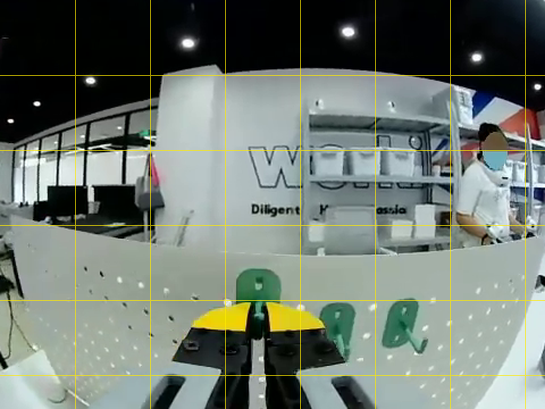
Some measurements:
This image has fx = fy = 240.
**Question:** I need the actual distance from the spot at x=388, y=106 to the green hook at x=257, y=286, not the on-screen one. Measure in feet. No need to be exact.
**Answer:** 7 feet.

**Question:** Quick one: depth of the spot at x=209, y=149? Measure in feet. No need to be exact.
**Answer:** 8 feet.

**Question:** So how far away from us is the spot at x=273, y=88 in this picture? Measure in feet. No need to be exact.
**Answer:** 8 feet.

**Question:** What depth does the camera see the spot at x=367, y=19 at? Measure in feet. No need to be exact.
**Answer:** 6 feet.

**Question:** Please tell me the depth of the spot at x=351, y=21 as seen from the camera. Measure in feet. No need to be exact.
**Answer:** 6 feet.

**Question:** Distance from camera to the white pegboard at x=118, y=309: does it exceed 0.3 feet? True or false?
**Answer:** True.

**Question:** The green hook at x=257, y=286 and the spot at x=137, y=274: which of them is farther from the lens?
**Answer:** The spot at x=137, y=274.

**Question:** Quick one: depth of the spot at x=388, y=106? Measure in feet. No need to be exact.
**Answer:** 6 feet.

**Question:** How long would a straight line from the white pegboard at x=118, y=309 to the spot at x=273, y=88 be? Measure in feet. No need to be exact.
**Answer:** 9 feet.

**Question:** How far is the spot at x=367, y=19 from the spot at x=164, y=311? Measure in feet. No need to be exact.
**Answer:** 9 feet.

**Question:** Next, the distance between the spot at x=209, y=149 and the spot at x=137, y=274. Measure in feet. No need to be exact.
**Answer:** 8 feet.

